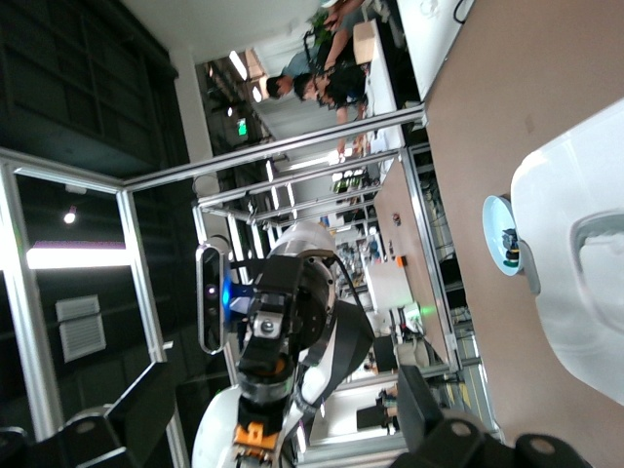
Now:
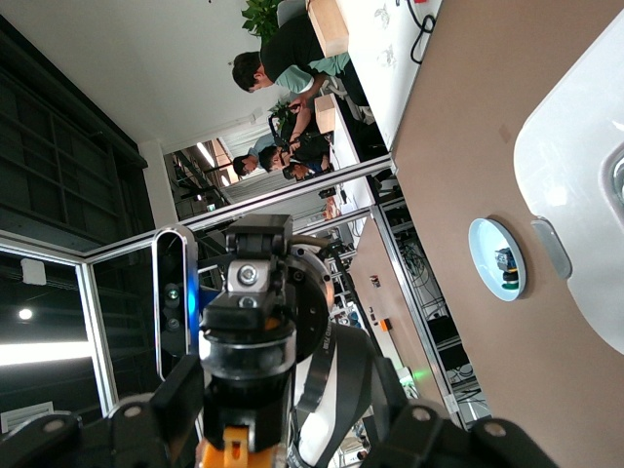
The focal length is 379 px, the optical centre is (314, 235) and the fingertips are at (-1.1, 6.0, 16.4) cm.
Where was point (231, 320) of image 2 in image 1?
[256, 367]
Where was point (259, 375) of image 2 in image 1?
[270, 399]
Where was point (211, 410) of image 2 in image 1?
[240, 412]
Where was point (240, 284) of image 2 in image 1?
[262, 331]
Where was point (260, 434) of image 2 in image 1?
[270, 427]
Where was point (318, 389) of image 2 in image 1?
[319, 352]
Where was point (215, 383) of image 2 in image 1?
[244, 397]
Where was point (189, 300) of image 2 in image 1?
[224, 295]
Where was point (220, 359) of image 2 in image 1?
[247, 386]
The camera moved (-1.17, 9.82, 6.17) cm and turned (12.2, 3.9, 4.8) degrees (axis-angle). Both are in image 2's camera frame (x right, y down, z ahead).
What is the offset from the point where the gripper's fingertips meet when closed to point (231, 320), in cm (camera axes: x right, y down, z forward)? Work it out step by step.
Same point in image 1: (256, 367)
Lens distortion: small
Corrected for the turn = (256, 367) rotated by (-12.2, -3.9, -4.8) degrees = (238, 475)
Disparity in y = 475 − 320 = 155 px
Pixels from centre = 475 − 235 = 240 px
Depth = (focal length × move down − pixels from centre × move ahead) ÷ disparity = (379 × 9.82 − 240 × 6.17) ÷ 155 = (3721.78 − 1480.8) ÷ 155 = 2240.98 ÷ 155 = 14.5 cm
Right of the camera = (x − centre x) × depth ÷ focal length = (231 − 314) × 14.5 ÷ 379 = -3.2 cm
Down from the camera = (y − centre y) × depth ÷ focal length = (320 − 235) × 14.5 ÷ 379 = 3.3 cm
From the fingertips = (right, down, depth) − fingertips = (-3.2, 3.3, 14.5) − (-1.1, 6.0, 16.4) = (-2.1, -2.7, -1.9) cm
Between the fingers? no
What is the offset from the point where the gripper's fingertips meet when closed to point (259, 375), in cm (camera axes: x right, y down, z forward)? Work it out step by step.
Same point in image 1: (270, 399)
Lens distortion: small
Corrected for the turn = (270, 399) rotated by (-12.2, -3.9, -4.8) degrees = (256, 514)
Disparity in y = 514 − 375 = 139 px
Pixels from centre = 514 − 235 = 279 px
Depth = (focal length × move down − pixels from centre × move ahead) ÷ disparity = (379 × 9.82 − 279 × 6.17) ÷ 139 = (3721.78 − 1721.43) ÷ 139 = 2000.35 ÷ 139 = 14.4 cm
Right of the camera = (x − centre x) × depth ÷ focal length = (259 − 314) × 14.4 ÷ 379 = -2.1 cm
Down from the camera = (y − centre y) × depth ÷ focal length = (375 − 235) × 14.4 ÷ 379 = 5.3 cm
From the fingertips = (right, down, depth) − fingertips = (-2.1, 5.3, 14.4) − (-1.1, 6.0, 16.4) = (-1.0, -0.7, -2.0) cm
Between the fingers? yes
